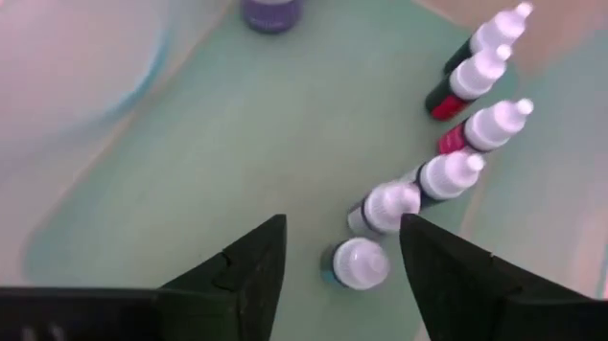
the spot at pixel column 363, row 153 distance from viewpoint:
6.3 inches.
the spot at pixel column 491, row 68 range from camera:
5.2 inches.
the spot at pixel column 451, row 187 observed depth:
4.7 inches.
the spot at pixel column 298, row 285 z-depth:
5.4 inches.
